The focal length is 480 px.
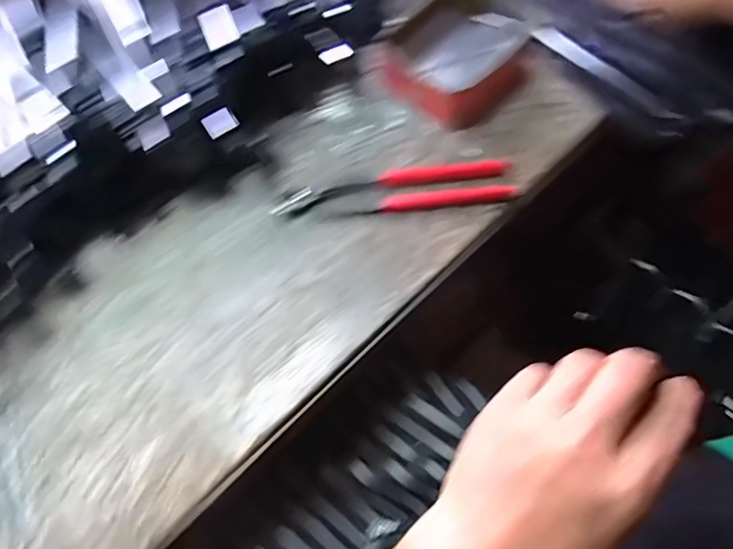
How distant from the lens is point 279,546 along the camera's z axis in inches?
17.28

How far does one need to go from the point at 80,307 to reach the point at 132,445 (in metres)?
0.122

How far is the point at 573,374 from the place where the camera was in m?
0.216

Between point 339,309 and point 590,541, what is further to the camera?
point 339,309

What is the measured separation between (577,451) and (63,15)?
50.6 centimetres

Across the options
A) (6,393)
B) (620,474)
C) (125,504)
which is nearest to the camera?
(620,474)

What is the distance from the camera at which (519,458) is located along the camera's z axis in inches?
7.66

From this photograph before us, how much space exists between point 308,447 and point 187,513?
15.1 cm

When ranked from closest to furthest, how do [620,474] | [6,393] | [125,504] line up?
[620,474], [125,504], [6,393]

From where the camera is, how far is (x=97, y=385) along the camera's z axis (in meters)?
0.371

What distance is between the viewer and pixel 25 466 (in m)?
0.352

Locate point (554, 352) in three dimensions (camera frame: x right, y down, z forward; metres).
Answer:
(0.411, 0.171, 1.054)

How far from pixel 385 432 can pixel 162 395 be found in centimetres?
21.5

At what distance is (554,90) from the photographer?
458mm

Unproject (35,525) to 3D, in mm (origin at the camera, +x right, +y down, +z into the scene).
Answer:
(-229, 174, 334)

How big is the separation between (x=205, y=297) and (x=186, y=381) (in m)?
0.066

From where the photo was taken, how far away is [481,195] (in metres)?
0.400

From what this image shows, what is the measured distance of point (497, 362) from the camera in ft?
3.743

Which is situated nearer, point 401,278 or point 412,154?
point 401,278

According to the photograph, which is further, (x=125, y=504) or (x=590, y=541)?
(x=125, y=504)

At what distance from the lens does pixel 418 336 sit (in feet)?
3.951

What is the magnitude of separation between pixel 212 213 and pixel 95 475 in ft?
0.703

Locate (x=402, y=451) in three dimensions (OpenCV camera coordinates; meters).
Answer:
(0.035, 0.171, 0.465)
